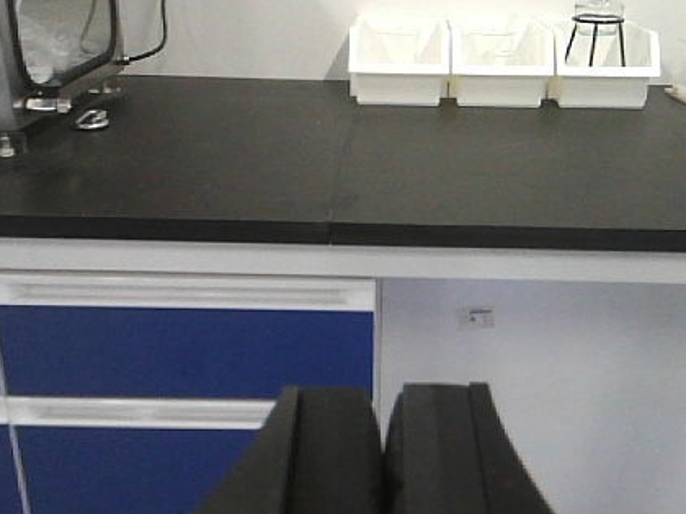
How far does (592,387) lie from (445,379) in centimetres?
22.5

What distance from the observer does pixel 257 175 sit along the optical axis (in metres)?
0.90

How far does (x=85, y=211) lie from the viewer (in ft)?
2.61

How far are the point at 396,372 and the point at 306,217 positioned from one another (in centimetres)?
52.8

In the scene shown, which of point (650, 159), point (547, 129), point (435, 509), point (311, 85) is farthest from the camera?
point (311, 85)

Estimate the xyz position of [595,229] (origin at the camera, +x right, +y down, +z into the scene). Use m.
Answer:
(0.237, -0.026, 0.749)

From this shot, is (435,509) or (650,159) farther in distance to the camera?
(650,159)

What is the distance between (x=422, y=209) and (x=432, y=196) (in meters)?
0.04

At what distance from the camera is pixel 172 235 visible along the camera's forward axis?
0.78 m

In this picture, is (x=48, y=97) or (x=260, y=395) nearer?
(x=260, y=395)

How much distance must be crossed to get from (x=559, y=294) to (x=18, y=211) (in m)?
0.74

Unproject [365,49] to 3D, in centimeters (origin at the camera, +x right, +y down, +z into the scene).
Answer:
(3.5, -32.9, 127.2)

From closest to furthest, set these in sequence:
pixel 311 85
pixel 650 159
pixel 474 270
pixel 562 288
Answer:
pixel 474 270 < pixel 650 159 < pixel 562 288 < pixel 311 85

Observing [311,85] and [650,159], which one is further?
[311,85]

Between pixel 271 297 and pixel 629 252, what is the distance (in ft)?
1.16

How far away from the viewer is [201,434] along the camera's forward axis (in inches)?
35.00

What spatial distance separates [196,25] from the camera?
1.42m

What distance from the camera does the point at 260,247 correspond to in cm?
78.5

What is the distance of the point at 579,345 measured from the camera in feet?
3.95

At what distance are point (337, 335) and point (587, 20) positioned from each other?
69.5cm

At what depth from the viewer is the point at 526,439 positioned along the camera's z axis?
1273 millimetres

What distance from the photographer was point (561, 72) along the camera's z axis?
3.899 feet

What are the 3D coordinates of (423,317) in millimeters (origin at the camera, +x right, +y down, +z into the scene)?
(121, 90, 1202)
